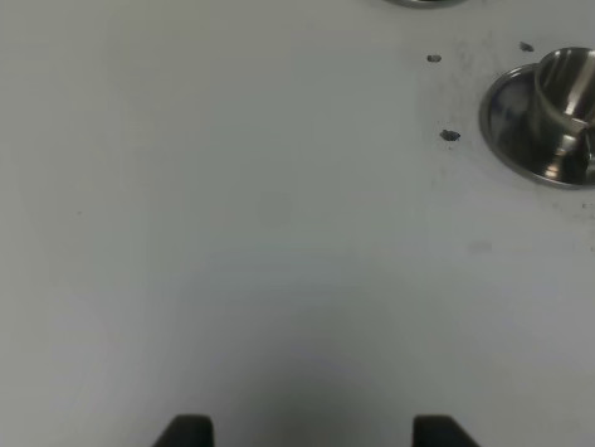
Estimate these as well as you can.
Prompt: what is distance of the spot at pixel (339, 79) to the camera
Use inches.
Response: 18.6 in.

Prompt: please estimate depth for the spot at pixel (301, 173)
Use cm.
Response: 43.2 cm.

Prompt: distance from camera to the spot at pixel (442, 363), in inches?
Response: 14.7 in.

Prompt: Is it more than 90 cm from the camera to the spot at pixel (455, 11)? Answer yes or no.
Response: No.

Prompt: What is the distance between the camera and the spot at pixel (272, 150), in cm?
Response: 44.0 cm.

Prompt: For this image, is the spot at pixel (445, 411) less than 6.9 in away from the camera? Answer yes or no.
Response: No.

